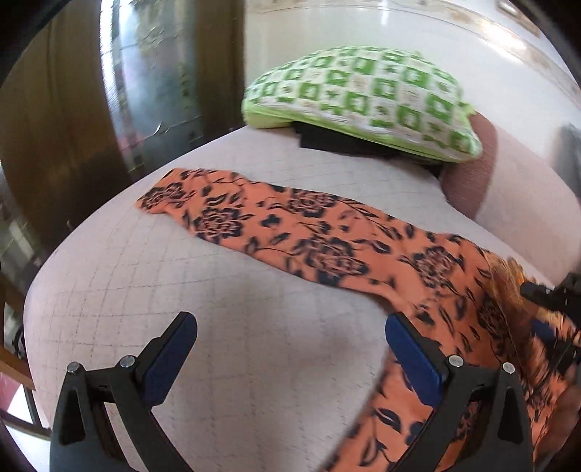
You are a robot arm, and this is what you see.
- Estimate, in the real 3D scene, the distance from the spot at [393, 124] to the quilted bed cover seen at [145, 291]. Answer "NOT_FOUND" if you can't see it.
- Looks like 16.2 in.
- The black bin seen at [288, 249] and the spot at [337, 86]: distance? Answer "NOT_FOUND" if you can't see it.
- NOT_FOUND
- Where in the image do you see the green-and-white checked pillow, and how far from the camera (in inches)? Answer "NOT_FOUND" if you can't see it.
- [363, 98], 11.3 in
